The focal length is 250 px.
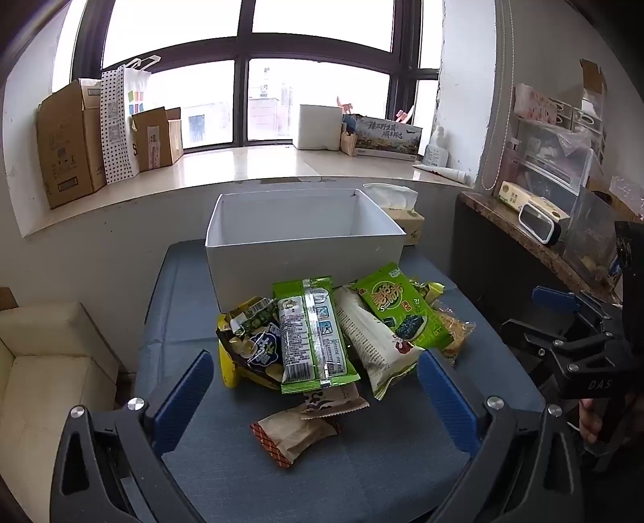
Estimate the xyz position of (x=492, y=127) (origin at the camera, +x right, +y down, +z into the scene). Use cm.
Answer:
(56.7, -49.1, 53.8)

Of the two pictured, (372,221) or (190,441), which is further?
(372,221)

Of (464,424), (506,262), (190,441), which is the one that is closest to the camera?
(464,424)

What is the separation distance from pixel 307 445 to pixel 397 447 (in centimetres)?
10.1

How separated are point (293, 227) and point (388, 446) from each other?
442 millimetres

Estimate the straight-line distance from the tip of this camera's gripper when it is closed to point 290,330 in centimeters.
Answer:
14.5

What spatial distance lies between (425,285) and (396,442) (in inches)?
8.94

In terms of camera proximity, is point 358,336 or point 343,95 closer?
point 358,336

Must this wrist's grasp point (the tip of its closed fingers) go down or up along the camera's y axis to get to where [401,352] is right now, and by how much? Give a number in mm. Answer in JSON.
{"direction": "down", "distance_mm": 43}

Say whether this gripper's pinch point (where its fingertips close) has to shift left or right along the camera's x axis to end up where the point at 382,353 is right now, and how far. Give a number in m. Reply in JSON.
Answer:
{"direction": "right", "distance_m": 0.069}

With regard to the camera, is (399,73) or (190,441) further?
(399,73)

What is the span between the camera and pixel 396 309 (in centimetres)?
31.8

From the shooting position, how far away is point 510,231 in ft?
1.663

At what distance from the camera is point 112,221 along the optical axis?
16.69 inches

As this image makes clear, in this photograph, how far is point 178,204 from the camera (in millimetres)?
470

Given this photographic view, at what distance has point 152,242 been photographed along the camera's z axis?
495 mm

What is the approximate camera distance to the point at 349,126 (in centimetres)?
77.2

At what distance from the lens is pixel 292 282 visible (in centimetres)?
33.2

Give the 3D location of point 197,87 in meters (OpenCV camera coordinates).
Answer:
(-0.490, -0.781, 0.692)

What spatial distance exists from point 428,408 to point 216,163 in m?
0.759

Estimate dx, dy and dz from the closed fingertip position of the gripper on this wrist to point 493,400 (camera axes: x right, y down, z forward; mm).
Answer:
(63, 9, -67)

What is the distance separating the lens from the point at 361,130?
2.497 feet

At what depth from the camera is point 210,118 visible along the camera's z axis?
804mm

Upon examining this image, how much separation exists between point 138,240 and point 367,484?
641mm

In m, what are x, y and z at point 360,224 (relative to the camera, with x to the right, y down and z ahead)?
(0.090, -0.114, 0.507)

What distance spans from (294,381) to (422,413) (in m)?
0.166

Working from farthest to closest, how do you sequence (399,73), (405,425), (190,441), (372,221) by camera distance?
(399,73) > (372,221) > (405,425) > (190,441)
